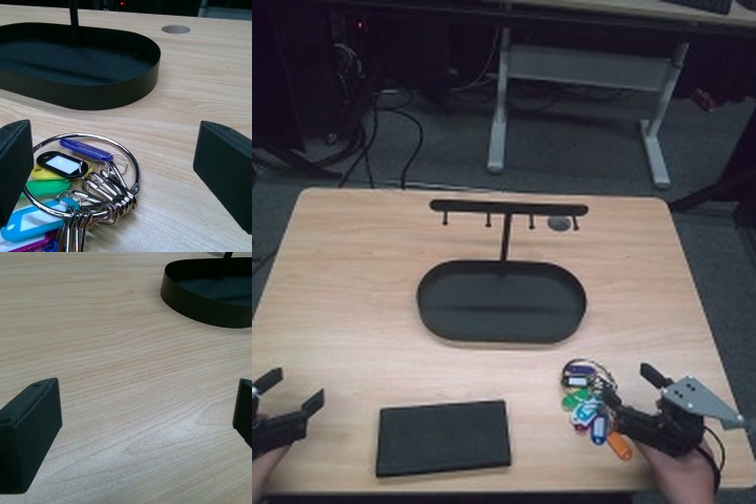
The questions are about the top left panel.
Find the depth of the black oval tray at pixel (104, 91). (Unit: centimeters) A rough figure will do.
22 cm
Would you say point (29, 186) sits under 6 cm away from the camera?
Nope
Pick the farther one: point (134, 71) or point (74, 196).
Point (134, 71)
how far away is point (94, 188) from the camera in this shot
(Unit: centimeters) A rough figure will do.
15 cm
Seen from the camera, which is farther off, point (81, 112) or point (183, 12)?
Point (183, 12)
What distance separates point (134, 71) from the black oval tray at pixel (104, 91)? (Unit: centimeters) A rough figure will do.
8 cm
Report the depth value at point (77, 112). (Unit: centimeters) A rough figure will do.
23 cm
Measure how far point (74, 196) and point (81, 112) are from each other. (Unit: centimeters) A rough figure will do.
11 cm
